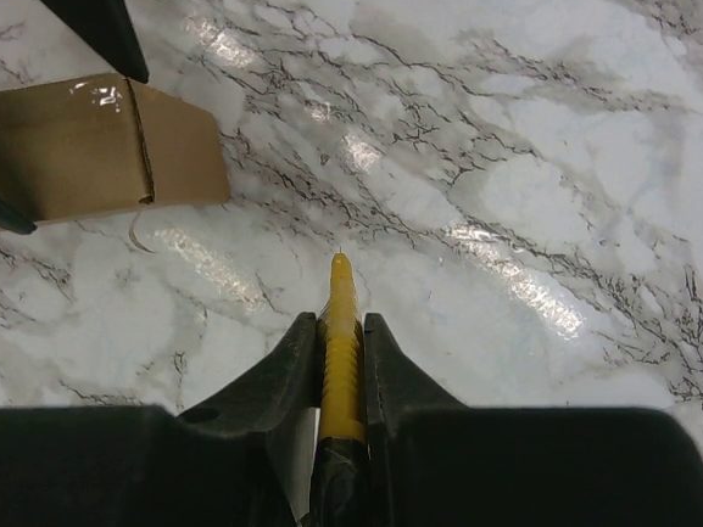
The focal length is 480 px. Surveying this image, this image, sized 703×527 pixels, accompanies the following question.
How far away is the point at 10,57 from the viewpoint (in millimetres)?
292

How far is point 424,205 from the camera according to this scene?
0.274 m

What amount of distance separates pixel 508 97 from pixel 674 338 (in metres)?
0.166

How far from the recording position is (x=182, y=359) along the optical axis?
0.296m

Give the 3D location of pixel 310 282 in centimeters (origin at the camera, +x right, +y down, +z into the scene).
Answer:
(-2.4, 1.2, 28.4)

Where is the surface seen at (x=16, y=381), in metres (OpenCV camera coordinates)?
(-0.214, 0.076, 0.308)

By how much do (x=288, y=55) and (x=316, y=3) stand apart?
0.110 feet

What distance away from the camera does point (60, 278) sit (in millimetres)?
300

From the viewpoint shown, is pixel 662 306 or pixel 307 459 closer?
pixel 307 459

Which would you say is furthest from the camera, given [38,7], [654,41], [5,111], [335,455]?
[38,7]

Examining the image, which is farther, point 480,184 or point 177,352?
point 177,352

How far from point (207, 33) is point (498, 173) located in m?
0.188

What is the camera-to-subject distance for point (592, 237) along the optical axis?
0.266 metres

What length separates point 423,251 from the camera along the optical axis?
0.276 meters

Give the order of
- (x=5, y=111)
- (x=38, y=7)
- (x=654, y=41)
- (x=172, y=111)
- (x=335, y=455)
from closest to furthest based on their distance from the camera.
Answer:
(x=335, y=455), (x=5, y=111), (x=172, y=111), (x=654, y=41), (x=38, y=7)

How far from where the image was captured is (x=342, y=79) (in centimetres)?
27.4

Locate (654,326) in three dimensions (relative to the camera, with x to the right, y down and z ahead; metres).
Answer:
(0.173, 0.036, 0.266)

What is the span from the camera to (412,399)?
0.082 metres

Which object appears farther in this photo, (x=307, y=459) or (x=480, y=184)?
(x=480, y=184)

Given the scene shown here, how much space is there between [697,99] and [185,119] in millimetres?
273

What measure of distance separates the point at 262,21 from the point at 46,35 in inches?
5.23

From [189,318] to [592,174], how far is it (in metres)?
0.250

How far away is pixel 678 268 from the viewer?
0.263 m
